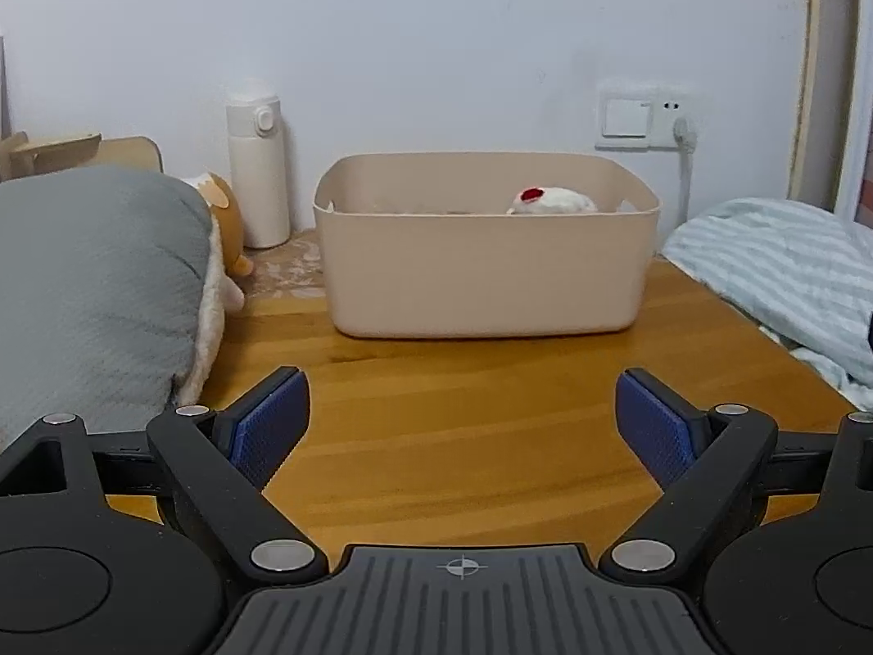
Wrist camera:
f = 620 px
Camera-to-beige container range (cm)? 48.0 centimeters
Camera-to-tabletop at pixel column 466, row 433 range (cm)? 40.5 centimeters
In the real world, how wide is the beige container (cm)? 27.7 centimeters
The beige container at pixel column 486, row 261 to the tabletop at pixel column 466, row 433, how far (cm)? 13.8 centimeters
